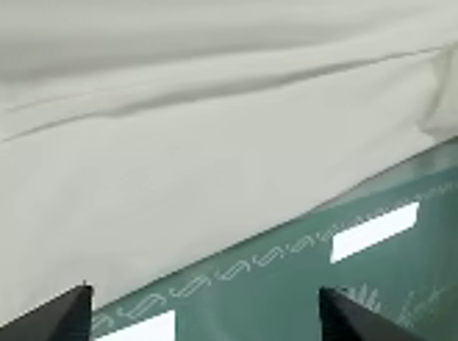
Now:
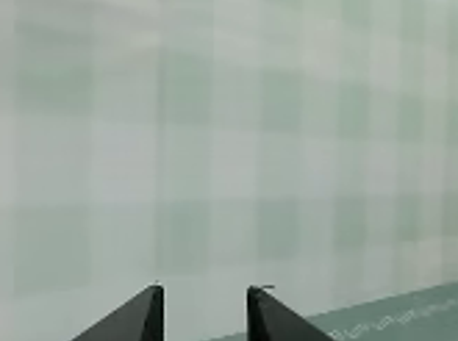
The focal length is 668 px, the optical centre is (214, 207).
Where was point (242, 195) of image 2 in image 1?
[232, 98]
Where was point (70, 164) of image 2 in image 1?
[41, 70]
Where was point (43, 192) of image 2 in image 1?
[8, 106]
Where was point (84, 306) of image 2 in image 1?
[55, 234]
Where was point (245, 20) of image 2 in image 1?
out of view
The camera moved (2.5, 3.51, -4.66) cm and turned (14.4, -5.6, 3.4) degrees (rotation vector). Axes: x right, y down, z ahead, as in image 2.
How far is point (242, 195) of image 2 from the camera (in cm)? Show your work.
Match in image 1: (232, 98)
Lens distortion: small
Corrected for the turn = (232, 98) rotated by (-14.4, 5.6, -3.4) degrees = (296, 264)
Disparity in y = 264 - 195 = 69 px
Pixels from centre = 264 - 207 = 57 px
Depth = (focal length * move down - pixels from centre * move ahead) / disparity = (668 * 3.51 - 57 * (-4.66)) / 69 = (2344.68 - (-265.62)) / 69 = 2610.3 / 69 = 37.8 cm
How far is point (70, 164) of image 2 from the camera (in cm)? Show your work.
Match in image 1: (41, 70)
Lens distortion: small
Corrected for the turn = (41, 70) rotated by (-14.4, 5.6, -3.4) degrees = (109, 249)
Disparity in y = 249 - 164 = 85 px
Pixels from centre = 249 - 207 = 42 px
Depth = (focal length * move down - pixels from centre * move ahead) / disparity = (668 * 3.51 - 42 * (-4.66)) / 85 = (2344.68 - (-195.72)) / 85 = 2540.4 / 85 = 29.9 cm
